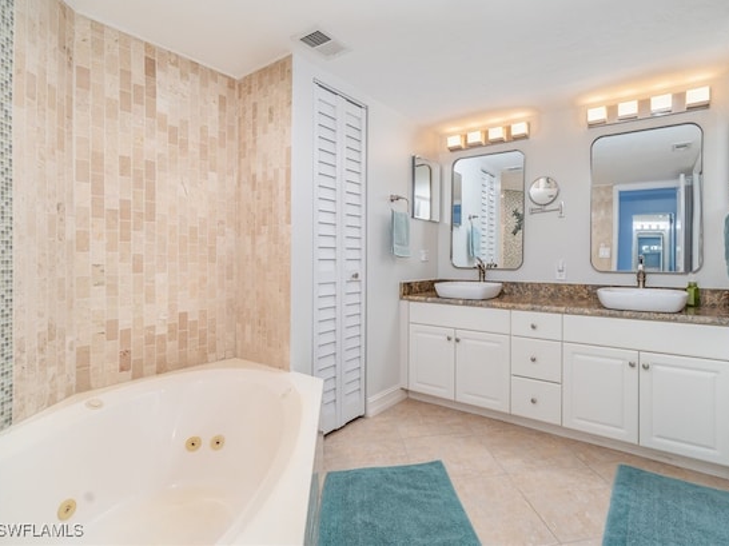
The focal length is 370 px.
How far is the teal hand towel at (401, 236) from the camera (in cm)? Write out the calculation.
Endpoints: (400, 211), (400, 257)
Actual size ≈ 33.6 cm
Size in the image = 257 - 211 = 46 px
Depth = focal length · actual size / size in the image = 370 · 33.6 / 46 = 270.3 cm
